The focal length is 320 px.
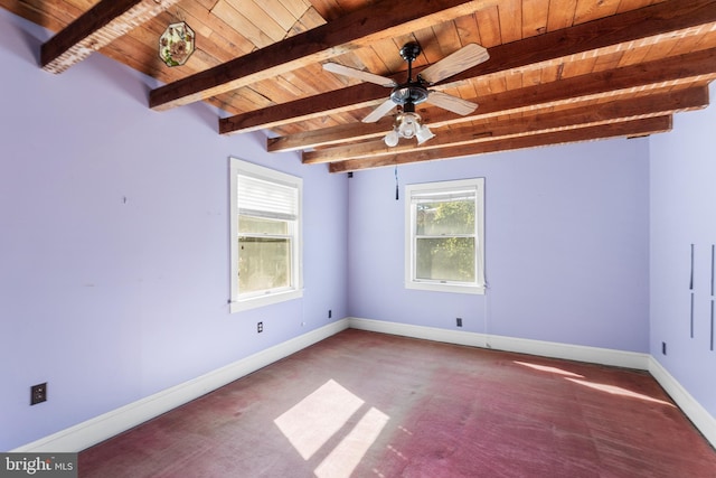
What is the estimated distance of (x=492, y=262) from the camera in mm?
4328

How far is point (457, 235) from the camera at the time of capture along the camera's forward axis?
4598mm

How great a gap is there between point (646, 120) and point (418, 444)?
3638 millimetres

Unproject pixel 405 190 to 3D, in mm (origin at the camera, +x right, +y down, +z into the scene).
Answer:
(726, -735, 4898)

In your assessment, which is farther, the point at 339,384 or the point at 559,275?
the point at 559,275

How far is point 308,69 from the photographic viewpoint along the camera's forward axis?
2486mm

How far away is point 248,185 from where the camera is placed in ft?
11.8

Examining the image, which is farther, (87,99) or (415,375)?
(415,375)

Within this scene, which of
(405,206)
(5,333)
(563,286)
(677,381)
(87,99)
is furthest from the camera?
(405,206)

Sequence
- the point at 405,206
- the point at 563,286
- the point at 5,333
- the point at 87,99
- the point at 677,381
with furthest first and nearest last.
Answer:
1. the point at 405,206
2. the point at 563,286
3. the point at 677,381
4. the point at 87,99
5. the point at 5,333

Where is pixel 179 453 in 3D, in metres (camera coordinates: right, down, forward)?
(-1.23, 1.48, 2.21)

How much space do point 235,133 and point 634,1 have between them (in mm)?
3100

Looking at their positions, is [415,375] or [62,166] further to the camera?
[415,375]

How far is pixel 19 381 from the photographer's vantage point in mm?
1963

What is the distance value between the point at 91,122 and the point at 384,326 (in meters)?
4.26

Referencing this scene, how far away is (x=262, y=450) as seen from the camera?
2.25m

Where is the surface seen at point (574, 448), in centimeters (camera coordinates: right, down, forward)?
(153, 148, 227)

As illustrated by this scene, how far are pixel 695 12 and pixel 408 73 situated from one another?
4.87 feet

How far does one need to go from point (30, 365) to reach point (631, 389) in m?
4.91

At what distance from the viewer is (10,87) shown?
1947 mm

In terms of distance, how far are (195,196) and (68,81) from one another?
115 cm

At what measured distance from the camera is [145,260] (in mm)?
2598

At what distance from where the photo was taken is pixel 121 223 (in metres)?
2.45
